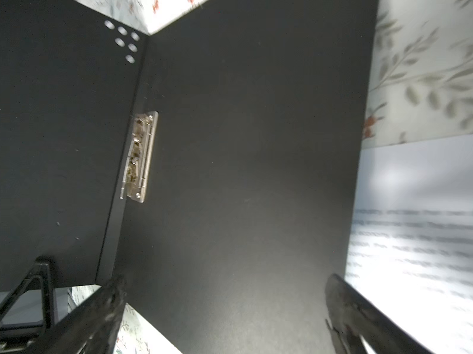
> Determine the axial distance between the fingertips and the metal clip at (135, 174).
16.6 centimetres.
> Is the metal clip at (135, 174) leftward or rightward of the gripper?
Left.
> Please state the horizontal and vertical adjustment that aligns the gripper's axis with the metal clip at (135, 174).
Left by 11.4 centimetres and down by 3.0 centimetres.
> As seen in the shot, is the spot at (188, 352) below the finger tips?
Yes.
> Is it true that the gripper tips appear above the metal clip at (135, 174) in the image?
No.
